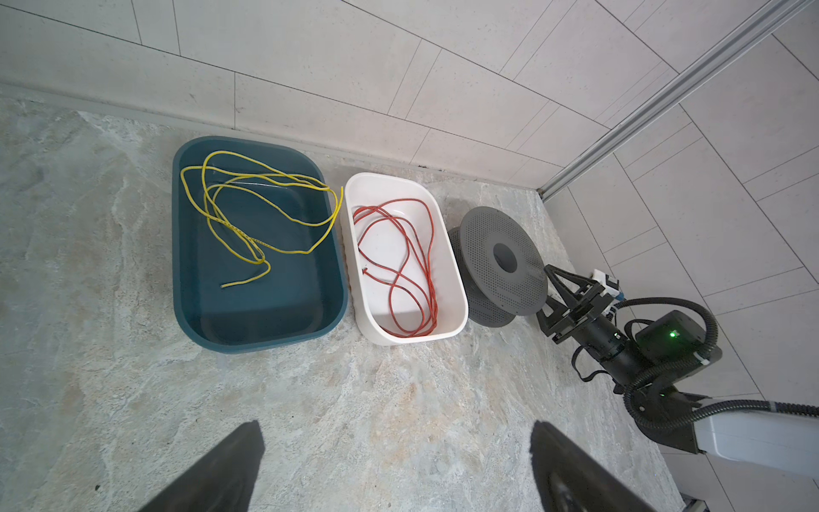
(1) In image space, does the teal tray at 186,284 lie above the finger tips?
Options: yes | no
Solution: yes
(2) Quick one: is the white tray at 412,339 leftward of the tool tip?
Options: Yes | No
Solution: No
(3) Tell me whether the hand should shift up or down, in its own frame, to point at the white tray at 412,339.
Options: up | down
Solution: down
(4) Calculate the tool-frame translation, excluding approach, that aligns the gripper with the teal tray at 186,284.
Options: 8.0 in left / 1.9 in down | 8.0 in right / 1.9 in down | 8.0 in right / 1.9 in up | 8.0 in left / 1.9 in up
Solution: 8.0 in left / 1.9 in down
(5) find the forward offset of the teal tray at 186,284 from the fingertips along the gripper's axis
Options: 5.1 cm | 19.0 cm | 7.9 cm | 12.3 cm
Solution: 19.0 cm
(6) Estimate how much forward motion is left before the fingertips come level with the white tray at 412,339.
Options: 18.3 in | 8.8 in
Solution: 8.8 in
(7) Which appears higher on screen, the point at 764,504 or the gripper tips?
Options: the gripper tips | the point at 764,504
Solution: the gripper tips
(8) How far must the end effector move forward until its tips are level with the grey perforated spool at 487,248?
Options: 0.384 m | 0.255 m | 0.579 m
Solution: 0.384 m
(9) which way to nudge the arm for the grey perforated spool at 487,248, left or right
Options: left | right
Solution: right
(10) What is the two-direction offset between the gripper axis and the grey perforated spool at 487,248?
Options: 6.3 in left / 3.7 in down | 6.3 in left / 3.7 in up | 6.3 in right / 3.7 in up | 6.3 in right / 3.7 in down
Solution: 6.3 in right / 3.7 in down
